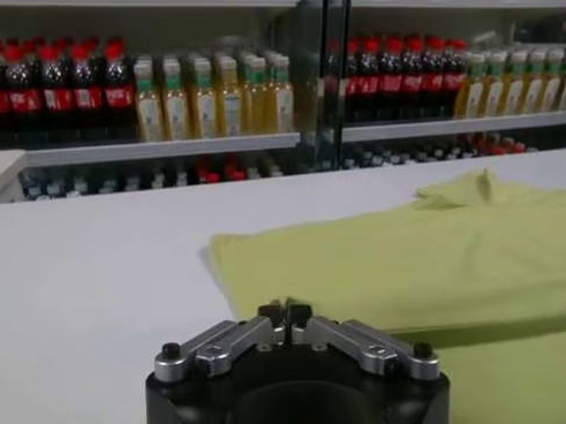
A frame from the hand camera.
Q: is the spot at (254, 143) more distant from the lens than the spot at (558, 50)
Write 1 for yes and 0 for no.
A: 0
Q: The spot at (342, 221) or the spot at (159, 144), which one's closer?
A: The spot at (342, 221) is in front.
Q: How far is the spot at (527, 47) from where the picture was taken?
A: Its depth is about 133.9cm.
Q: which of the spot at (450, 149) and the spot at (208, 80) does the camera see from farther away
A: That would be the spot at (450, 149).
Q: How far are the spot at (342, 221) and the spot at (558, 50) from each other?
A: Straight line: 129.4cm.
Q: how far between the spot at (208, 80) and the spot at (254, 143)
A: Roughly 20.1cm.
